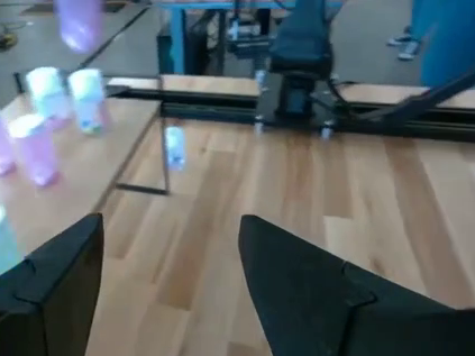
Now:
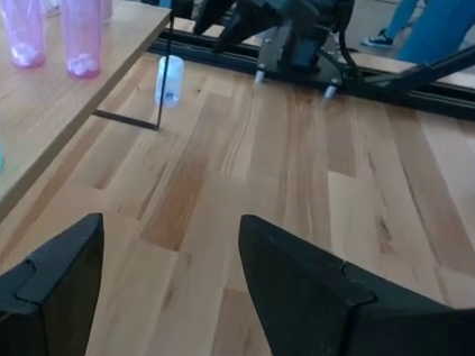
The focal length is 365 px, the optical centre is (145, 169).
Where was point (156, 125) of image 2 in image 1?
[166, 190]
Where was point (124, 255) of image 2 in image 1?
[142, 319]
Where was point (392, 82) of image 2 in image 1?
[385, 117]
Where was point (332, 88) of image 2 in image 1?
[328, 129]
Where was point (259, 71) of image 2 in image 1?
[258, 122]
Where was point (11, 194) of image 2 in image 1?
hidden
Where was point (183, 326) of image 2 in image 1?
out of view
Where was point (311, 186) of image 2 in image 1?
[309, 234]
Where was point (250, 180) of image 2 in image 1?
hidden
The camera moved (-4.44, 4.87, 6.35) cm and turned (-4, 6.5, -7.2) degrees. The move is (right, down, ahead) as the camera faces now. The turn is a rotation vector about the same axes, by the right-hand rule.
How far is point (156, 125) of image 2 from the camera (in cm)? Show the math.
Same point in image 1: (166, 190)
Lens distortion: small
Without the rotation = (166, 190) rotated by (4, -6.5, 7.2) degrees = (123, 164)
Parallax in y = 164 - 125 = 39 px
Pixels from centre = 164 - 169 = -5 px
Depth = (focal length * move down - pixels from centre * move ahead) / parallax = (365 * 4.87 - (-5) * 6.35) / 39 = (1777.55 - (-31.75)) / 39 = 1809.3 / 39 = 46.4 cm
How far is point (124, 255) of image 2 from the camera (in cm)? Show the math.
Same point in image 1: (142, 319)
Lens distortion: small
Without the rotation = (142, 319) rotated by (4, -6.5, 7.2) degrees = (84, 287)
Parallax in x = 84 - 124 = -40 px
Pixels from centre = 84 - 145 = -61 px
Depth = (focal length * move right - pixels from centre * move ahead) / parallax = (365 * (-4.44) - (-61) * 6.35) / (-40) = (-1620.6 - (-387.35)) / (-40) = -1233.25 / (-40) = 30.8 cm
